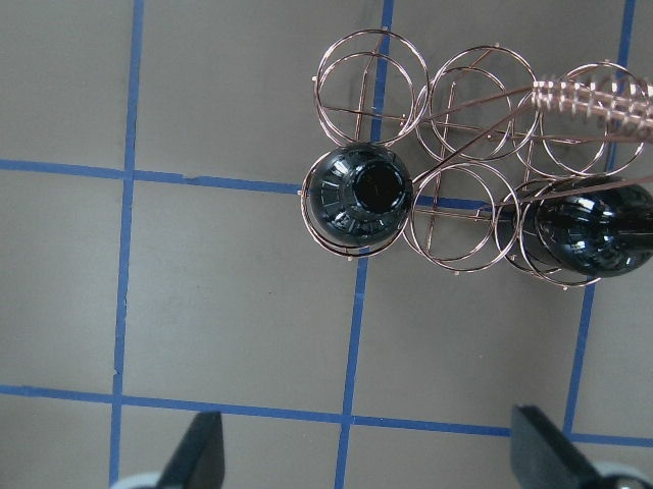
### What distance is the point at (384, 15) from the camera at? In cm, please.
46.2 centimeters.

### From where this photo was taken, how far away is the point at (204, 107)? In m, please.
0.470 meters.

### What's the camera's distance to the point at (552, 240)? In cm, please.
34.1 centimeters.

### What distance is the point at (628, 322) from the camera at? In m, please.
0.496 meters.

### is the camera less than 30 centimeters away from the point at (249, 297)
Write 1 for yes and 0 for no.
0

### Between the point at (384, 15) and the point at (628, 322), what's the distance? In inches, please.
16.0 inches.

